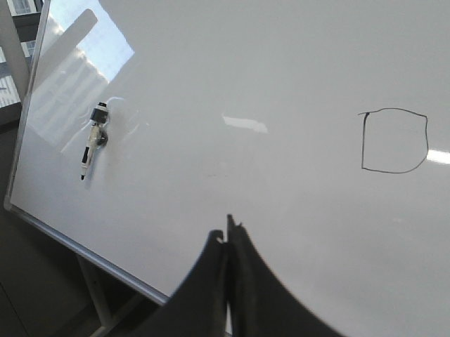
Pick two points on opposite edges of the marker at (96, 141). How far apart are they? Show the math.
True size ≈ 2.8 cm
Opposite edges: (88, 140), (104, 143)
Apparent size = √((104 − 88)² + (143 − 140)²) = 16 px
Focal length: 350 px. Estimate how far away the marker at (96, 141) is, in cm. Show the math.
Distance = focal length × true size ÷ apparent size = 350 × 2.8 ÷ 16 = 61.2 cm
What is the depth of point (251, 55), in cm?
47.2
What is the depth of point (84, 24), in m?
0.662
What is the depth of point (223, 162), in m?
0.483
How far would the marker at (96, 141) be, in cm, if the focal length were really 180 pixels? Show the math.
Distance = focal length × true size ÷ apparent size = 180 × 2.8 ÷ 16 = 31.5 cm
